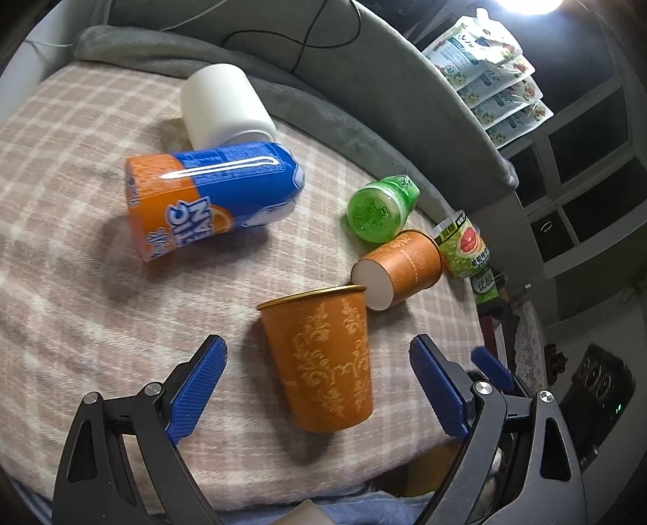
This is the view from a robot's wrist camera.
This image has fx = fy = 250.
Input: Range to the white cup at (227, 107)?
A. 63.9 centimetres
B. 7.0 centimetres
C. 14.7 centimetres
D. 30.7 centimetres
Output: C
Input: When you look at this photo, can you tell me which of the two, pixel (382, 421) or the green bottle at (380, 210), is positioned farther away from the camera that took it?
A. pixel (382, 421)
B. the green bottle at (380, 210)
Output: B
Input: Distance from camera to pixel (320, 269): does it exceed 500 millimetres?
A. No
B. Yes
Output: A
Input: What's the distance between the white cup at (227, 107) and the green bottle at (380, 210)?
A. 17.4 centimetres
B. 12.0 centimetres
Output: A
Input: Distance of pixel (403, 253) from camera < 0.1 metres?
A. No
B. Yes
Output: A
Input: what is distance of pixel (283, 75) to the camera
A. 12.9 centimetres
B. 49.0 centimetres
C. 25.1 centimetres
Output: C
